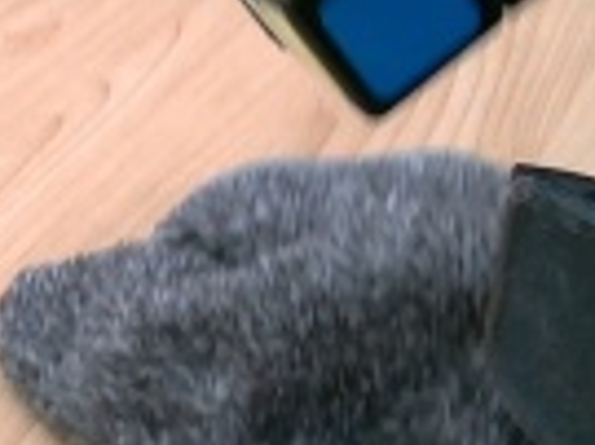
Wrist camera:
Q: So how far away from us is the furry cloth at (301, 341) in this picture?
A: Maybe 22.4 centimetres.
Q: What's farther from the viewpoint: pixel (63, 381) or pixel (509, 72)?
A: It's pixel (509, 72).
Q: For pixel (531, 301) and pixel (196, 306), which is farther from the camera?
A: That's pixel (196, 306).
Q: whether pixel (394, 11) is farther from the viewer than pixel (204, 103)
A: no
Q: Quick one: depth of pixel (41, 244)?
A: Depth: 32.6 centimetres.
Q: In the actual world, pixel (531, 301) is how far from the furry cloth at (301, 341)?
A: approx 12.6 centimetres
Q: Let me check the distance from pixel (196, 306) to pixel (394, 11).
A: Around 13.4 centimetres, point to point.
